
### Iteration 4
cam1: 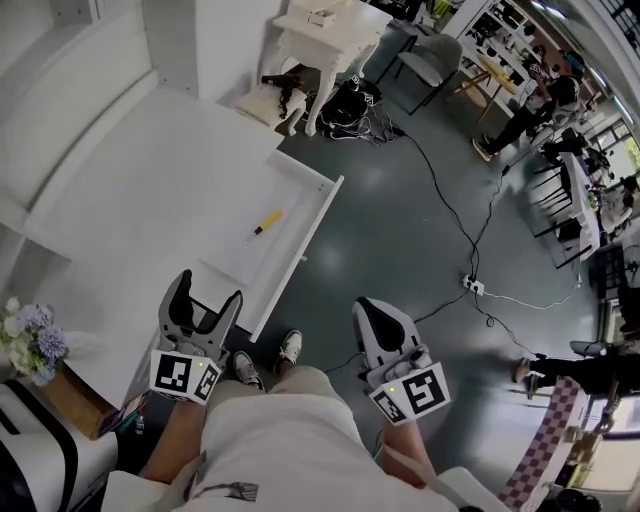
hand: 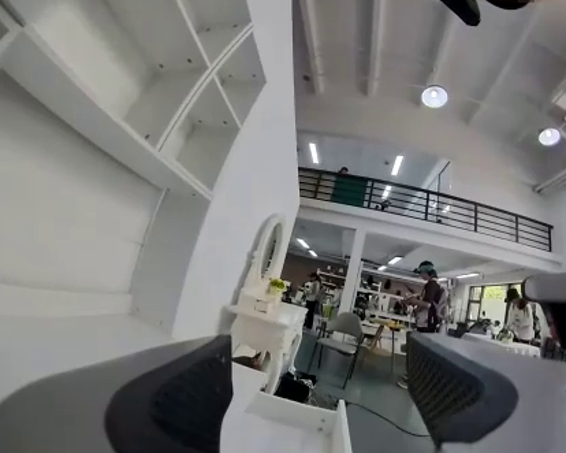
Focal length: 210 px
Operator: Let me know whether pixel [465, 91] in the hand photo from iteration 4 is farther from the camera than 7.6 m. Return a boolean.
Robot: false

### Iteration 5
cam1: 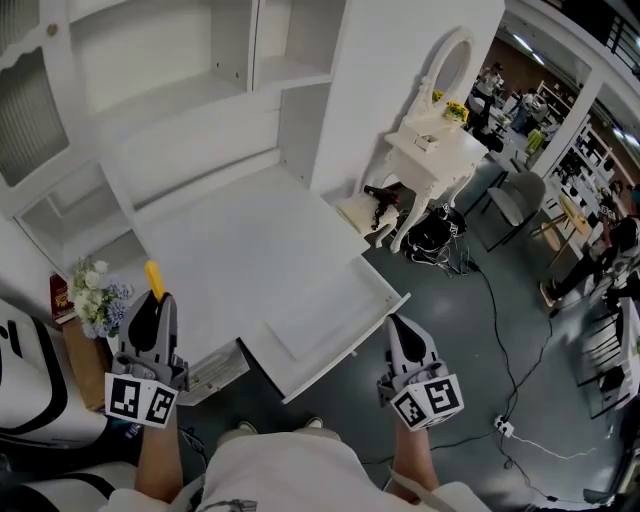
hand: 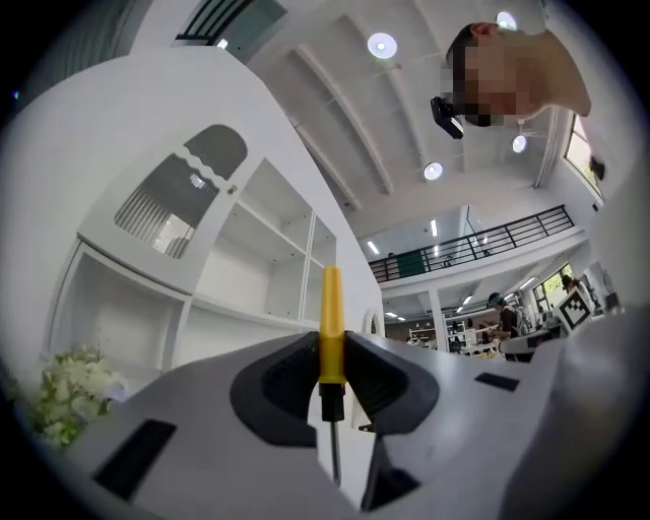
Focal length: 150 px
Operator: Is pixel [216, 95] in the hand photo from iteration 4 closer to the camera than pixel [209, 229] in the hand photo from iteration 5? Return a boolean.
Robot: false
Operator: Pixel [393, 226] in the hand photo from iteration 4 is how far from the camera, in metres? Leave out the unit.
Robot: 3.89
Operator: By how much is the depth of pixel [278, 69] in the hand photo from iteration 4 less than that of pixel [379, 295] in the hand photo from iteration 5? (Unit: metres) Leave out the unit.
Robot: 1.13
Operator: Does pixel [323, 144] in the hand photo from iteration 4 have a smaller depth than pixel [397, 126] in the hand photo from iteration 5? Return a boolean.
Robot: false
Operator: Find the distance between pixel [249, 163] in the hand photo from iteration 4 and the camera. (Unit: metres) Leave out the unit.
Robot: 1.35
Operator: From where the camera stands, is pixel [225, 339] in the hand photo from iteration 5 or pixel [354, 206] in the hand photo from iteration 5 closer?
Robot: pixel [225, 339] in the hand photo from iteration 5
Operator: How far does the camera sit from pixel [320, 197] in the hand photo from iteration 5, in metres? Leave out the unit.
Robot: 1.54
